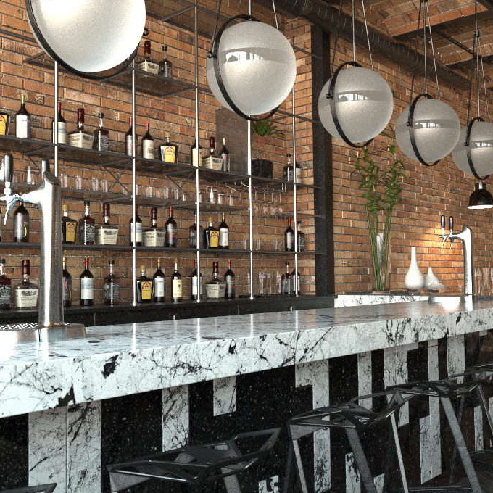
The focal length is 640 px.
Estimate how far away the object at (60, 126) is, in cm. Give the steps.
Opposite edges: (59, 101), (59, 144)
Physical size: about 25.9 cm
Size in the image = 144 - 101 = 43 px
Depth = focal length * physical size / size in the image = 640 * 25.9 / 43 = 385.5 cm
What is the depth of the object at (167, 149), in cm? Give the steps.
Opposite edges: (169, 132), (166, 162)
Physical size: about 21.2 cm
Size in the image = sqrt((169 - 166)^2 + (162 - 132)^2) = 30 px
Depth = focal length * physical size / size in the image = 640 * 21.2 / 30 = 452.3 cm
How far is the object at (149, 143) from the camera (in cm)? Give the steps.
Opposite edges: (147, 122), (148, 159)
Physical size: about 24.9 cm
Size in the image = sqrt((148 - 147)^2 + (159 - 122)^2) = 37 px
Depth = focal length * physical size / size in the image = 640 * 24.9 / 37 = 430.7 cm
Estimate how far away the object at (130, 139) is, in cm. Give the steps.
Opposite edges: (131, 117), (131, 156)
Physical size: about 25.6 cm
Size in the image = 156 - 117 = 39 px
Depth = focal length * physical size / size in the image = 640 * 25.6 / 39 = 420.1 cm
